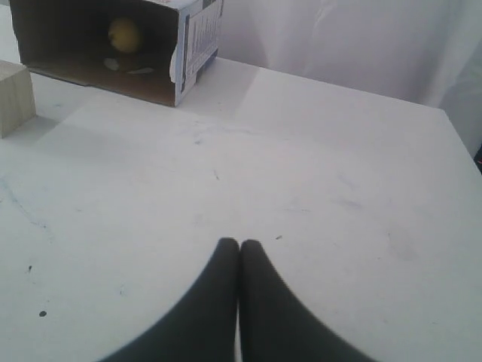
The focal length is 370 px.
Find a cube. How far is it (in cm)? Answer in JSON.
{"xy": [14, 96], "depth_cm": 41.9}
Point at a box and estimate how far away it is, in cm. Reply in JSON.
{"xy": [198, 34], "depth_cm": 54.0}
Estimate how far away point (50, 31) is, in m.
0.569
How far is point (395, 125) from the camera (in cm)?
59.6
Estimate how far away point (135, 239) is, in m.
0.332
